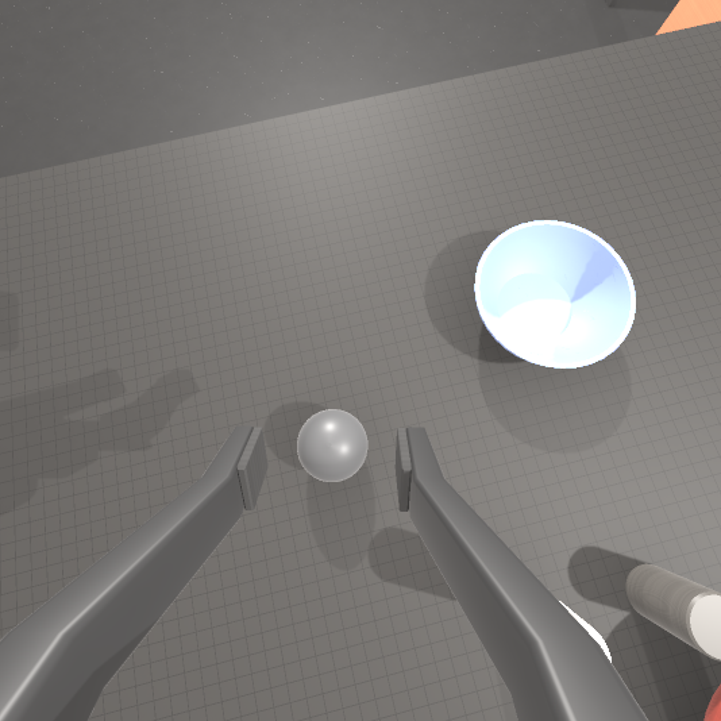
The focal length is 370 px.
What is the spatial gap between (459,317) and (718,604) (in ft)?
0.653

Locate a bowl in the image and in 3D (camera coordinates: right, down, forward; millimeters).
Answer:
[555, 295], at (138, -47, 261)

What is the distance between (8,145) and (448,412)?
1.791 metres

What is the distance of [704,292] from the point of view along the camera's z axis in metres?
0.264

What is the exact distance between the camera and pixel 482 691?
21.3 cm

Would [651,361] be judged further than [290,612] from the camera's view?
Yes

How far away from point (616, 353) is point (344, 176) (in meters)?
0.238

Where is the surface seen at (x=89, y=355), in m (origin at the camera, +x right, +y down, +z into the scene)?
(-0.192, -0.004, 0.261)

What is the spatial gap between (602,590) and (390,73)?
5.167ft

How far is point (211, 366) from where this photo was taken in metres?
0.258

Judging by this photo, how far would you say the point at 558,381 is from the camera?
0.826 feet

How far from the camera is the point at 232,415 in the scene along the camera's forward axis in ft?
0.820

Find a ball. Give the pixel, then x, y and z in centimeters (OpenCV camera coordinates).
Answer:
[332,446], at (-1.5, 4.7, 20.3)

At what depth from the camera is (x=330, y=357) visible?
0.258m

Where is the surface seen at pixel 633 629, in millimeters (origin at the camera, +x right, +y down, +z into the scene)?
(161, 158, 219)

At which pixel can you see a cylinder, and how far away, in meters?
(686, 610), 0.182 meters

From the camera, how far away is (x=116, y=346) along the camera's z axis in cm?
26.2

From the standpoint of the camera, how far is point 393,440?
0.803 ft

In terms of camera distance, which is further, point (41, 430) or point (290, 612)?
point (41, 430)
